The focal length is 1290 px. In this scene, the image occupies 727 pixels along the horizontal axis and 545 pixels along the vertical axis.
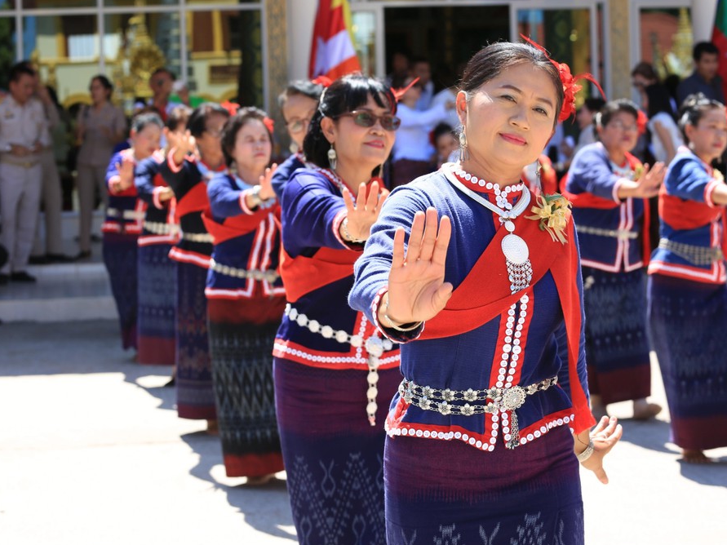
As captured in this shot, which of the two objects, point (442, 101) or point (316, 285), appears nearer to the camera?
point (316, 285)

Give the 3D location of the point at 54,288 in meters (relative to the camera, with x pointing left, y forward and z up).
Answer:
(3.06, 12.77, -0.16)

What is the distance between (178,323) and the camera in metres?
7.41

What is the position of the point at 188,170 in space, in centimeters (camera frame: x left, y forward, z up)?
(96, 708, 56)

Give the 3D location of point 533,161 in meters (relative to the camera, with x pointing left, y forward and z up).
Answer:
(-0.39, 2.93, 0.25)

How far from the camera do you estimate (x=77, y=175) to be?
14111mm

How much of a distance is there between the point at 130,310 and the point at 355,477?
611cm

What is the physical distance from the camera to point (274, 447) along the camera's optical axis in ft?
19.8

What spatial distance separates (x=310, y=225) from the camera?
3.73 meters

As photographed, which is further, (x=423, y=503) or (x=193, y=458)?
(x=193, y=458)

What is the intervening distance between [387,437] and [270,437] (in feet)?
10.2

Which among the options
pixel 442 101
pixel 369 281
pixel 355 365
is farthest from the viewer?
pixel 442 101

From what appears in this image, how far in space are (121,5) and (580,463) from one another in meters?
12.7

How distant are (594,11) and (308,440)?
39.5ft

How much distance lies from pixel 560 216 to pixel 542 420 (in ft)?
1.51

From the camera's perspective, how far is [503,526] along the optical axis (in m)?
2.83

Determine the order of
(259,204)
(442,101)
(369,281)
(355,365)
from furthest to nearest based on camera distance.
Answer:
(442,101) → (259,204) → (355,365) → (369,281)

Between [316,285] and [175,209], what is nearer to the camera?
[316,285]

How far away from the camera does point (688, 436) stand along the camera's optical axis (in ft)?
21.0

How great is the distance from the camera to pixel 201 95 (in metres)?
14.7

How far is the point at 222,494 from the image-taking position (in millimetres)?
6053

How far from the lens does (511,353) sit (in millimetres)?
2842

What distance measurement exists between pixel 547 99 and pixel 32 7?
12.7 metres
